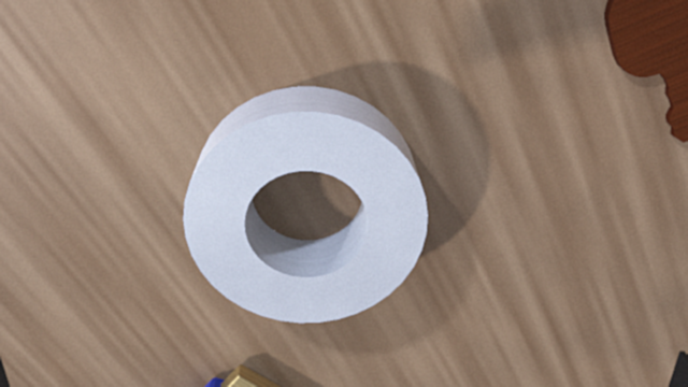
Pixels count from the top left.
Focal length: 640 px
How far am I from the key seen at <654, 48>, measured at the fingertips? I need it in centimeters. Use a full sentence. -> The distance separating the key seen at <654, 48> from the fingertips is 12.3 centimeters.
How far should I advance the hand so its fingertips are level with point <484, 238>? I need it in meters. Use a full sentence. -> To be level with point <484, 238>, the gripper must still advance 0.090 meters.
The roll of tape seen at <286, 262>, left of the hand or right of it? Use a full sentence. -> Horizontally, the roll of tape seen at <286, 262> is offset from the gripper to the left.
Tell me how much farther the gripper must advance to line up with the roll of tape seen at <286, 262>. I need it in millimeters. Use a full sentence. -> For the fingertips to be even with the roll of tape seen at <286, 262>, the arm must advance 74 millimeters.
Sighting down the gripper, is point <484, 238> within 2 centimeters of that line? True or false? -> False
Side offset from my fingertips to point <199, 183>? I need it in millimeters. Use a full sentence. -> The left/right displacement of point <199, 183> relative to the tool tip is 35 millimeters left.
